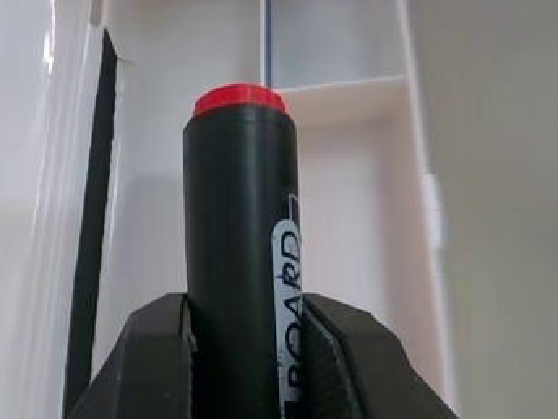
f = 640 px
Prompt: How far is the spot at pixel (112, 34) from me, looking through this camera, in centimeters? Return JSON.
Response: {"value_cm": 20.2}

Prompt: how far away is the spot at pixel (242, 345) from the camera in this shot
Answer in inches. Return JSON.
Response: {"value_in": 3.5}

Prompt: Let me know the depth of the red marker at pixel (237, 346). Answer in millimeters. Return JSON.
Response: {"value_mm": 89}

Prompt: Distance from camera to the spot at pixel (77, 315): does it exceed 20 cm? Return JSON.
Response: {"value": false}

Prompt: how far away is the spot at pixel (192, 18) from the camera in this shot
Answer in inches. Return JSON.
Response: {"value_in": 8.0}

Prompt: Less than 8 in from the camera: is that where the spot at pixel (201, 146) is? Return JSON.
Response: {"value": true}

